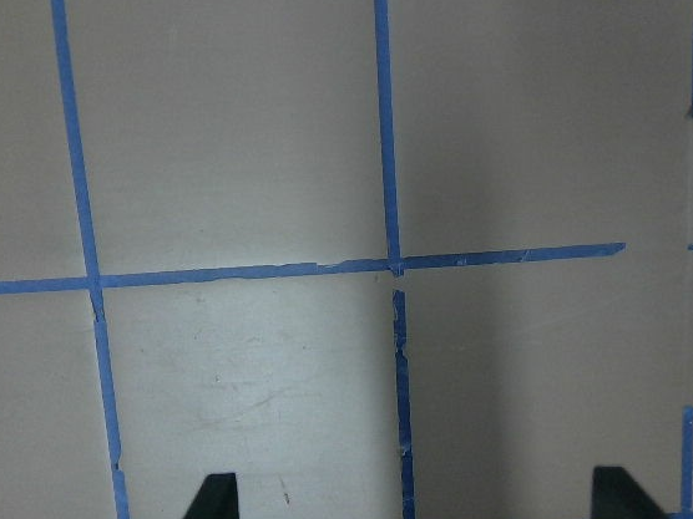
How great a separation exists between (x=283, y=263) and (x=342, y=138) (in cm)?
10.8

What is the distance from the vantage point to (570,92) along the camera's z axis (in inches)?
17.60

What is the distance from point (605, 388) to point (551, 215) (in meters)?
0.154

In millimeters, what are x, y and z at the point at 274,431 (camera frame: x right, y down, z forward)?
(-60, 143, 481)

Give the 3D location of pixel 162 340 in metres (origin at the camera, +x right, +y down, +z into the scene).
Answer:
(-0.149, 0.066, 0.472)

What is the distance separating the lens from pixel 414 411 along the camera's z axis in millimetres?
478

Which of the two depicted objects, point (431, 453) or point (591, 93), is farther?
point (431, 453)

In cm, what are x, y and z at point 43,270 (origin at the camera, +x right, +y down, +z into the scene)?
(-24.0, 0.9, 46.6)

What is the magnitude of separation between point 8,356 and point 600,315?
0.483m

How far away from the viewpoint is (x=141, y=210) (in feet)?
1.509

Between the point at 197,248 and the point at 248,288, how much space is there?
0.167 feet

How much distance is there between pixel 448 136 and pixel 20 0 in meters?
0.336

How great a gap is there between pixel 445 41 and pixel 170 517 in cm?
44.9

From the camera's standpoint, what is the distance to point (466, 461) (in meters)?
0.483

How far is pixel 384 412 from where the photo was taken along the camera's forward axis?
1.568 ft

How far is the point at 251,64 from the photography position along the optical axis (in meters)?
0.446

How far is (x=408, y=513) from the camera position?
488 millimetres

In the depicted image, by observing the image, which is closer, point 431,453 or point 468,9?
point 468,9

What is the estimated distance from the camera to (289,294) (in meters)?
0.467

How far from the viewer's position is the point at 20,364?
0.475m

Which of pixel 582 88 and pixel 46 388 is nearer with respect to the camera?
pixel 582 88
